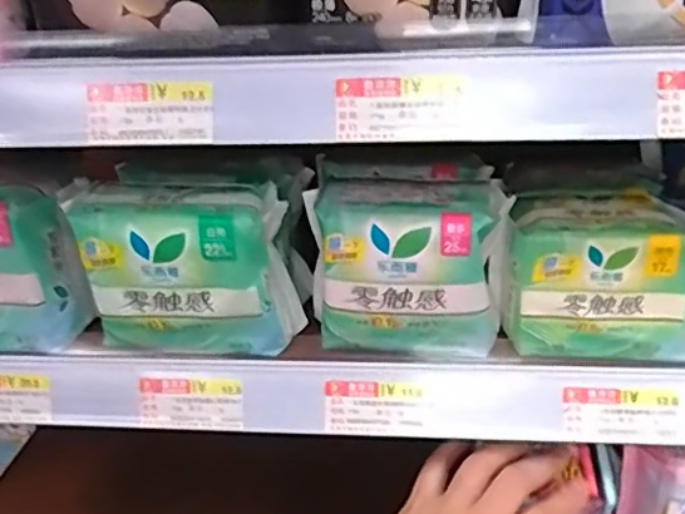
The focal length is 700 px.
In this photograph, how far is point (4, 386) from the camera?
450 mm

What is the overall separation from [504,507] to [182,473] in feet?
1.10

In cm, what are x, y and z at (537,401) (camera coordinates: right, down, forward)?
(11.3, 8.4, 40.6)

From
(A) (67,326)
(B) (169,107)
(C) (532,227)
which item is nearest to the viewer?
(B) (169,107)

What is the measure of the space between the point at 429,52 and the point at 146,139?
14.8 centimetres

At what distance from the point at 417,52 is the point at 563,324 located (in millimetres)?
177

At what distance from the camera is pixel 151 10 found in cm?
35.0

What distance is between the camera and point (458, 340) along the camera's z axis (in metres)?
0.41

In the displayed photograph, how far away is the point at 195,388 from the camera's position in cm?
43.1

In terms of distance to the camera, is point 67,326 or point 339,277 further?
point 67,326

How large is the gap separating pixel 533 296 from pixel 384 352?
9.4cm

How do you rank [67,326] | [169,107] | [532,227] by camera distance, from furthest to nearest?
[67,326], [532,227], [169,107]

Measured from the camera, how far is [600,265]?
15.26 inches

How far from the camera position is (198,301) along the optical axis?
0.41m

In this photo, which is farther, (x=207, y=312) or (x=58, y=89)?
(x=207, y=312)

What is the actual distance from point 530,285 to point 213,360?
193 millimetres

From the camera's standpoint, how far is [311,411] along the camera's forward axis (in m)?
0.42

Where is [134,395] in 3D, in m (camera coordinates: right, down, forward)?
(-0.129, 0.086, 0.435)

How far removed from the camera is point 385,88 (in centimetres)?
33.8

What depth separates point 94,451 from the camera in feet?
2.08

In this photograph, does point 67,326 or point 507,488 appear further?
point 67,326

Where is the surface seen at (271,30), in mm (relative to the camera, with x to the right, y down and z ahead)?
(-35, -113, 349)

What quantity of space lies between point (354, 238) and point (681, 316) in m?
0.19
